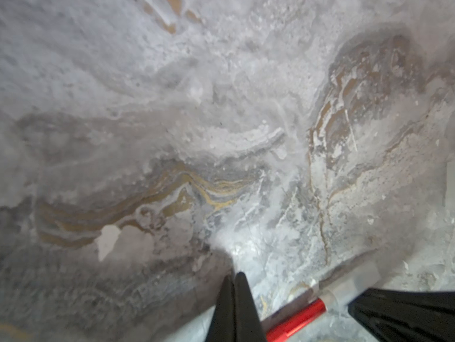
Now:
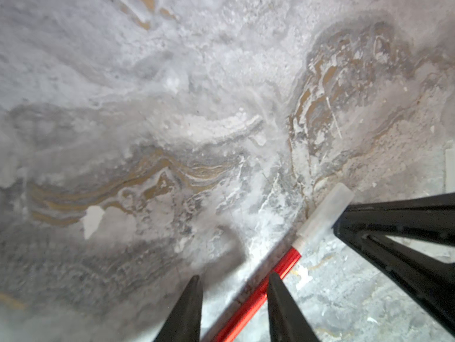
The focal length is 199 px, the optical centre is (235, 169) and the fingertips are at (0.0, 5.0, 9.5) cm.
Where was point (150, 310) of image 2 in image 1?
[165, 332]
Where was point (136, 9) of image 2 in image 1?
[160, 10]
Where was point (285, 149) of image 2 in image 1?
[304, 163]
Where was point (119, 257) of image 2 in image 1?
[134, 278]
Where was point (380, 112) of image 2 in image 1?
[392, 126]
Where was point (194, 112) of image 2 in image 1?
[217, 124]
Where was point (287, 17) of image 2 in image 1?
[312, 26]
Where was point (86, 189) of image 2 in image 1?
[101, 207]
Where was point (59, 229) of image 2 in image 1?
[72, 251]
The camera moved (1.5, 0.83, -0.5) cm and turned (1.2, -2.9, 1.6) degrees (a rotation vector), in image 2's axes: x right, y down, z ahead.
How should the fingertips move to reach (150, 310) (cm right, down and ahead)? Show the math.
Same point in image 1: (165, 332)
Lens distortion: small
With the camera's turn undone = (165, 332) rotated by (-1.2, 2.9, -1.6) degrees = (180, 338)
Disparity in x = 180 - 150 = 30 px
Pixels from centre = 180 - 235 = -55 px
Depth = (focal length * move right - pixels from centre * move ahead) / disparity = (199 * 1.5 - (-55) * (-0.5)) / 30 = (298.5 - 27.5) / 30 = 271 / 30 = 9.0 cm
Right of the camera: about -3.8 cm
Down from the camera: about 6.0 cm
Offset = (right, down, depth) - fingertips = (-3.8, 6.0, 9.0) - (0.0, 5.0, 9.5) = (-3.8, 1.0, -0.5) cm
Between the fingers? maybe
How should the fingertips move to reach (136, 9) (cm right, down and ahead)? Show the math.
Same point in image 1: (160, 10)
Lens distortion: small
With the camera's turn undone = (160, 10) rotated by (-1.2, 2.9, -1.6) degrees = (168, 21)
Disparity in x = 168 - 136 = 32 px
Pixels from centre = 168 - 235 = -67 px
Depth = (focal length * move right - pixels from centre * move ahead) / disparity = (199 * 1.5 - (-67) * (-0.5)) / 32 = (298.5 - 33.5) / 32 = 265 / 32 = 8.3 cm
Right of the camera: about -4.1 cm
Down from the camera: about -6.2 cm
Offset = (right, down, depth) - fingertips = (-4.1, -6.2, 8.3) - (0.0, 5.0, 9.5) = (-4.1, -11.2, -1.2) cm
Between the fingers? no
